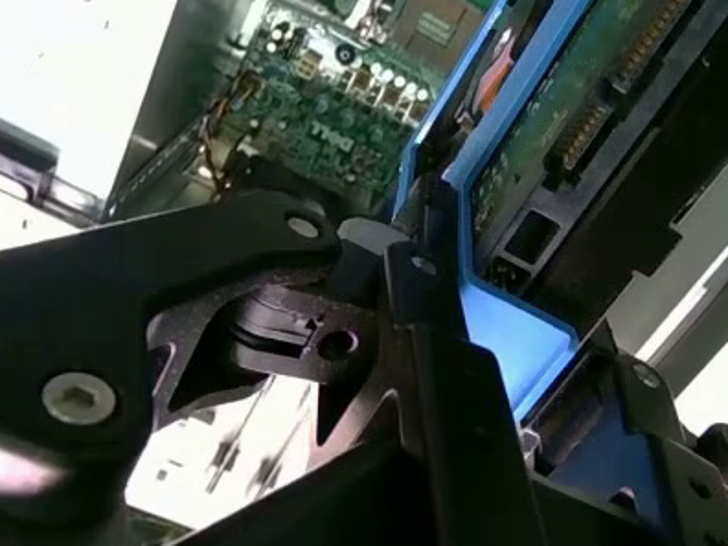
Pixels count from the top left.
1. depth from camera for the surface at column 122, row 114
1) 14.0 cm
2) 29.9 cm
2
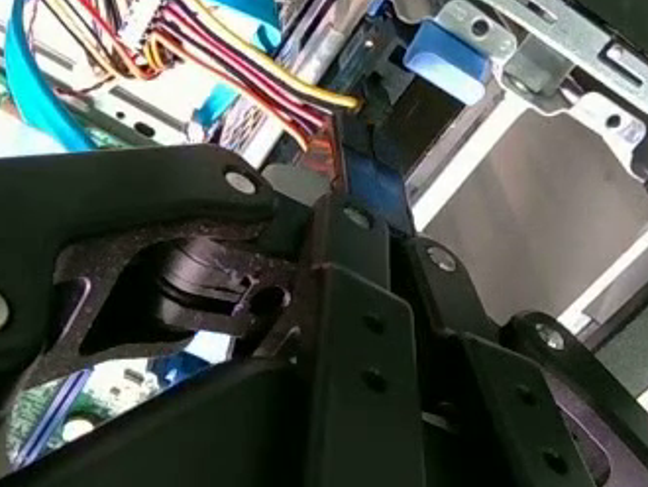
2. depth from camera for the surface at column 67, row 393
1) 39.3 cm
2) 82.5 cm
1
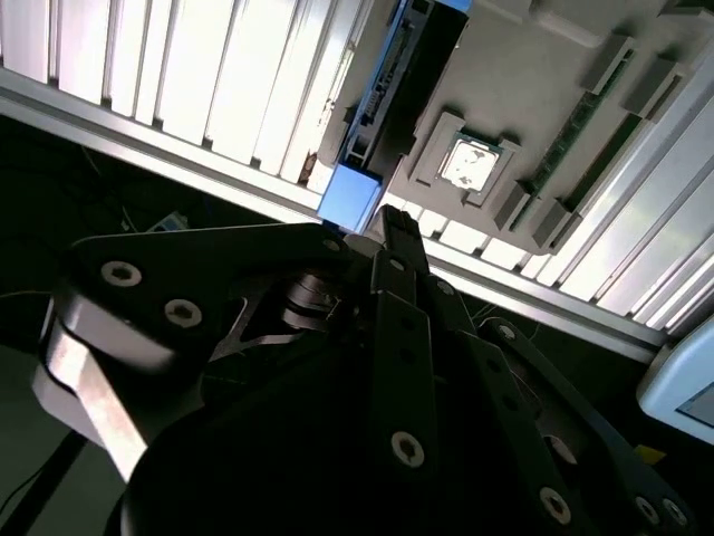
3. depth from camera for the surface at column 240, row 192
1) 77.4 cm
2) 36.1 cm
2
